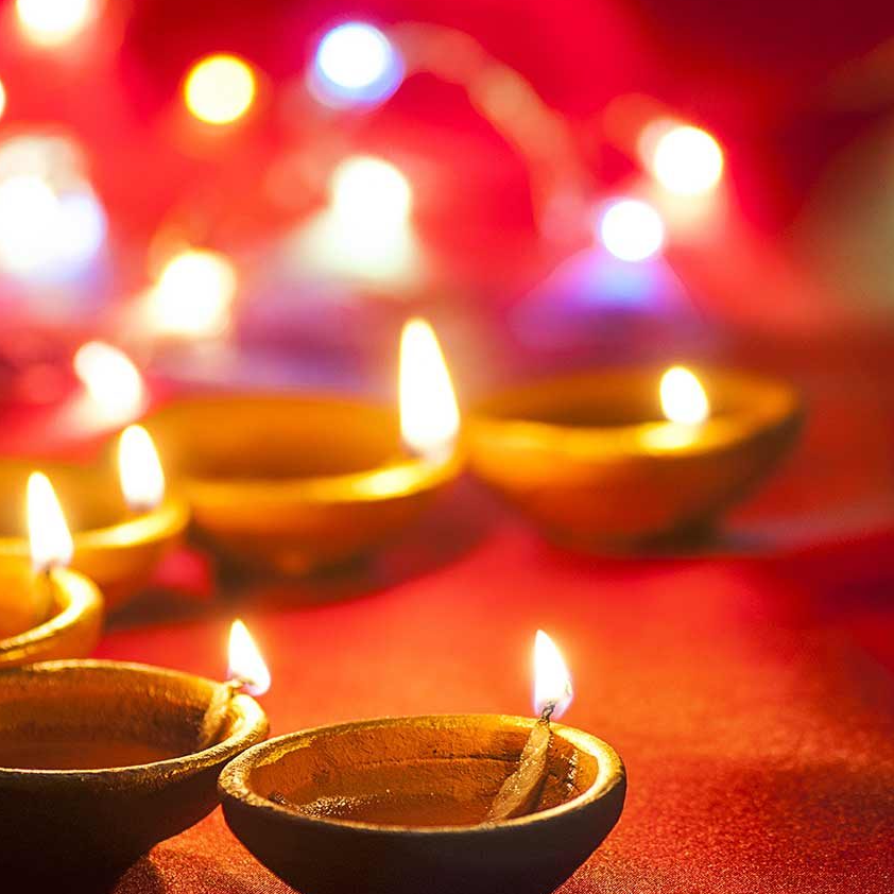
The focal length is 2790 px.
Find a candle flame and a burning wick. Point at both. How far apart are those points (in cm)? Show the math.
Candle flame: at (425, 393), depth ~ 59.7 cm
Burning wick: at (542, 731), depth ~ 42.5 cm
Offset in the image plane ~ 5.6 cm
Depth offset = 59.7 - 42.5 = 17.2 cm
Straight-line distance = sqrt(offset in the image plane**2 + depth offset**2) = sqrt(5.6**2 + 17.2**2) = 18.1 cm
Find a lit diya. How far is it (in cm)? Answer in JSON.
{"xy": [67, 753], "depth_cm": 45.3}
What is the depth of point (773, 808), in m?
0.46
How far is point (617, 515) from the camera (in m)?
0.60
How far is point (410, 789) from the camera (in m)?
0.43
